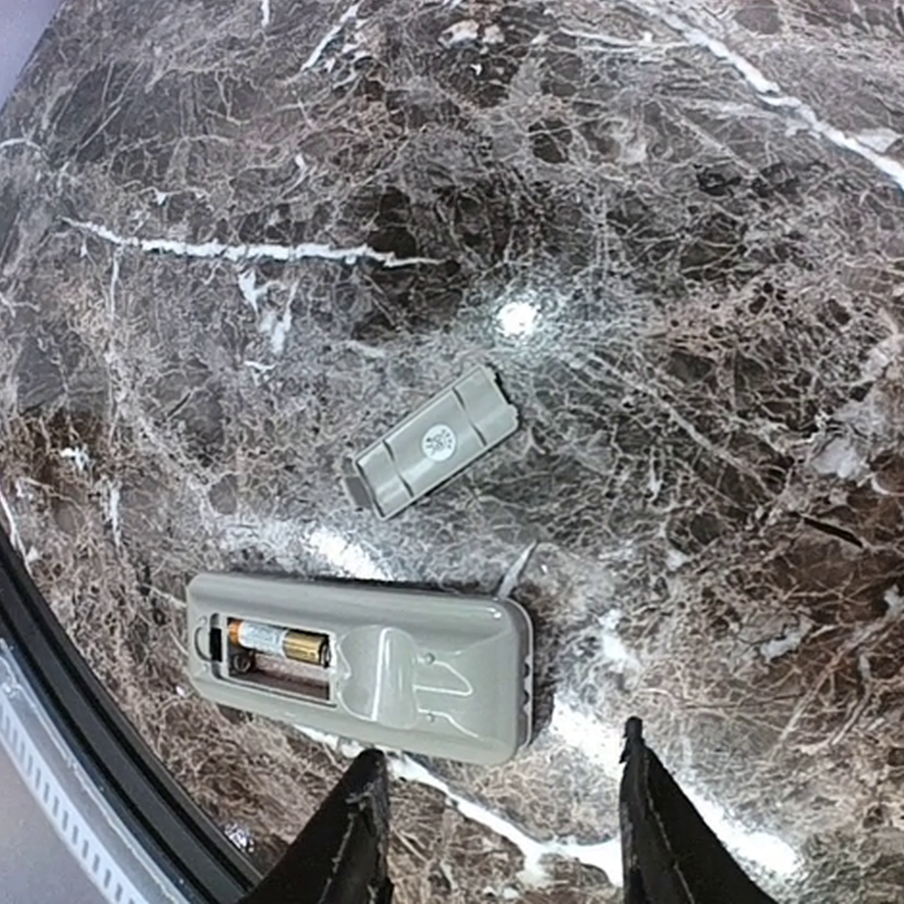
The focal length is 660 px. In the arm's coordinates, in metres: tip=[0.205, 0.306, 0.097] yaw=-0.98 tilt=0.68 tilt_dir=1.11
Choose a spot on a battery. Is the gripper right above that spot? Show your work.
Battery: at (256, 635)
Where the gripper would land: (622, 669)
Offset right in the image ≈ -0.115 m
Offset up in the image ≈ 0.004 m
Image right, in the arm's axes = (cos(yaw), sin(yaw)) = (cos(-0.98), sin(-0.98)) = (0.557, -0.830)
Image up, in the arm's axes = (-sin(yaw), cos(yaw)) = (0.830, 0.557)
Move = offset right * image right + offset up * image up = -0.115 * (0.557, -0.830) + 0.004 * (0.830, 0.557) = (-0.061, 0.098) m
New position = tip + move = (0.205, 0.306) + (-0.061, 0.098) = (0.144, 0.404) m
Distance to move = sqrt((-0.061)^2 + 0.098^2) = 0.115 m
Lined up (within 0.02 m)? 0.115 >= 0.02, so no
